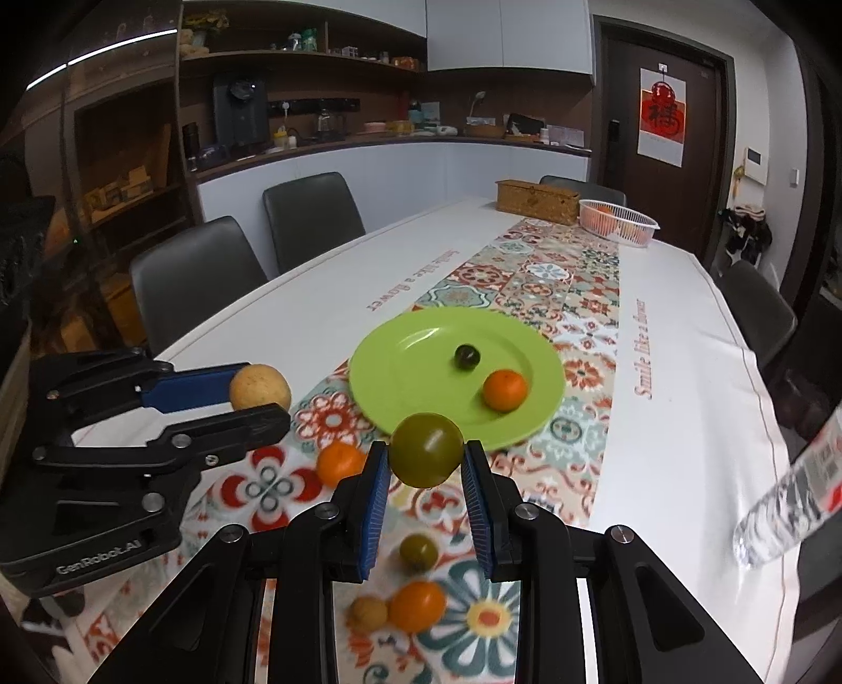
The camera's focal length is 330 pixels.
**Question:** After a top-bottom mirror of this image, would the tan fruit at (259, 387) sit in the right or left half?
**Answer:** left

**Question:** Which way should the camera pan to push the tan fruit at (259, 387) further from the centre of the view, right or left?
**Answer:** right

